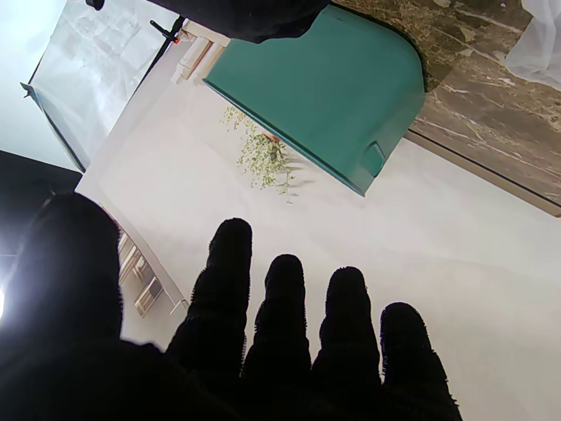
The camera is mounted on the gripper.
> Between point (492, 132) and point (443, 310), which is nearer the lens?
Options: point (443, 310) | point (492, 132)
point (492, 132)
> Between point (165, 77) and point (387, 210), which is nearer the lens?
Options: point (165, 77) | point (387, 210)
point (387, 210)
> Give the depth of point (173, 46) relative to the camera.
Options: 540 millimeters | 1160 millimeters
1160 millimeters
